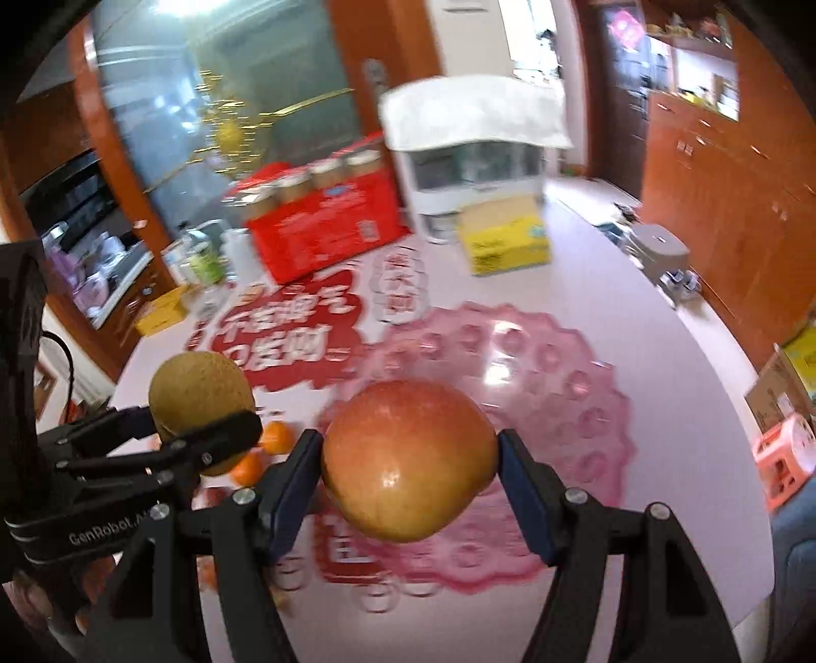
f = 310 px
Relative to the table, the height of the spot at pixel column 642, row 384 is 0 mm.
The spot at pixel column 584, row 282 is 0 mm above the table.
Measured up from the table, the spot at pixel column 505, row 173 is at 122 mm.
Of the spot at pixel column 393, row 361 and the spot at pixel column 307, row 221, the spot at pixel column 393, row 361 is lower.
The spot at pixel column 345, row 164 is 178 mm above the table.
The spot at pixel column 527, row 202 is 88 mm above the table.
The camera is 295 mm above the table.
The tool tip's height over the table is 176 mm.
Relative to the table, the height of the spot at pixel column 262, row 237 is 115 mm.
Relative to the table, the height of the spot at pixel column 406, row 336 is 59 mm.
